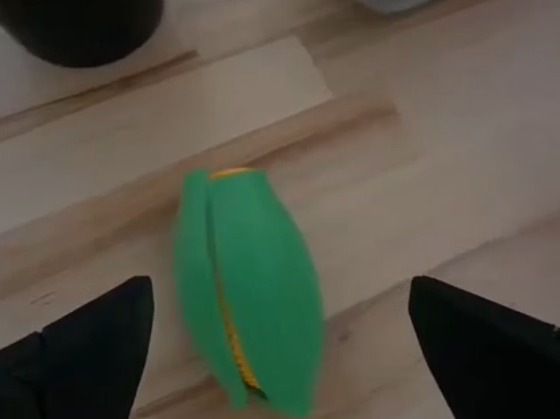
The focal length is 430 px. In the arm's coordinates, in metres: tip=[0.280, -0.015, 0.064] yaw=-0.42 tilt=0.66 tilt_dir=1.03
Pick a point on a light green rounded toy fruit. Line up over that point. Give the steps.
Light green rounded toy fruit: at (249, 296)
Spot straight below the gripper: (267, 314)
Gap right in the image ≈ -0.006 m
Gap up in the image ≈ 0.006 m
Image right, in the arm's axes = (cos(yaw), sin(yaw)) = (cos(-0.42), sin(-0.42)) = (0.913, -0.408)
Image up, in the arm's axes = (-sin(yaw), cos(yaw)) = (0.408, 0.913)
Move = gap right * image right + gap up * image up = -0.006 * (0.913, -0.408) + 0.006 * (0.408, 0.913) = (-0.003, 0.008) m
Goal = tip + move = (0.280, -0.015) + (-0.003, 0.008) = (0.277, -0.007) m
Distance to move = sqrt((-0.003)^2 + 0.008^2) = 0.009 m
Lined up to begin with (within 0.02 m)? 0.009 < 0.02, so yes
